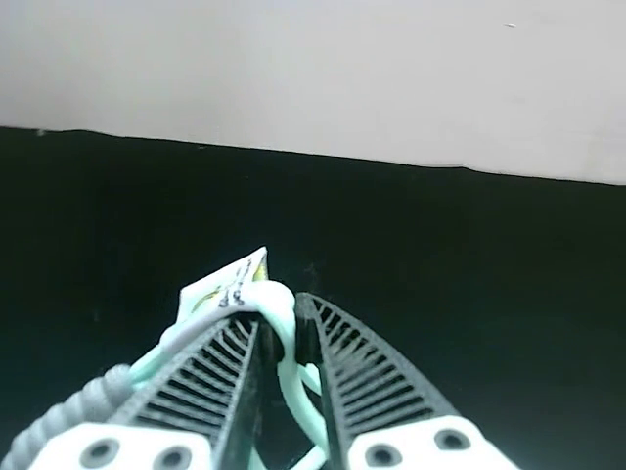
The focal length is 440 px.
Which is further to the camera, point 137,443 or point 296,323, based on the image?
point 296,323

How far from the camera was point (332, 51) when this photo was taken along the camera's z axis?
0.39 meters

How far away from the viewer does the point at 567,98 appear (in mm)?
393

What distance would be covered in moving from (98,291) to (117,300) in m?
0.02

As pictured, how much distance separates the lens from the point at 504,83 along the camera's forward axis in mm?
390

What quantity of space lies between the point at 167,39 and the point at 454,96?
0.865 feet

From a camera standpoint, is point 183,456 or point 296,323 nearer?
point 183,456

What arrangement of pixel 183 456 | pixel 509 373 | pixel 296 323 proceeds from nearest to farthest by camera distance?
pixel 183 456, pixel 296 323, pixel 509 373

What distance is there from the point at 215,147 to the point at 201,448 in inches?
17.74

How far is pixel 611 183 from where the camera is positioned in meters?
0.46

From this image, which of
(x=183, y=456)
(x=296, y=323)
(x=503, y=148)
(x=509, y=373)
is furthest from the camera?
(x=503, y=148)

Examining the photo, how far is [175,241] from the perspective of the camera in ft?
1.39

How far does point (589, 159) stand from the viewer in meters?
0.44

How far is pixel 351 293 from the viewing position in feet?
1.28

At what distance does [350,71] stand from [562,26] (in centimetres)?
17.1

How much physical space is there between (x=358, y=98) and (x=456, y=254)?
17.4cm

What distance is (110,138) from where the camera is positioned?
0.50m

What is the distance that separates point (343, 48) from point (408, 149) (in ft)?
0.42

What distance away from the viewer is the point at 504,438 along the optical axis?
0.32 meters

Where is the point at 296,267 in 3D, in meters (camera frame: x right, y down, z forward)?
(-0.025, 0.030, 0.406)

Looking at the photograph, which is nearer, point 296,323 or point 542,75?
point 296,323

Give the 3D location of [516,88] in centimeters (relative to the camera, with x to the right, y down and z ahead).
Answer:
(17.0, -13.0, 39.2)

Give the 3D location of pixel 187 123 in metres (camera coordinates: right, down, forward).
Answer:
(-0.147, -0.120, 0.475)
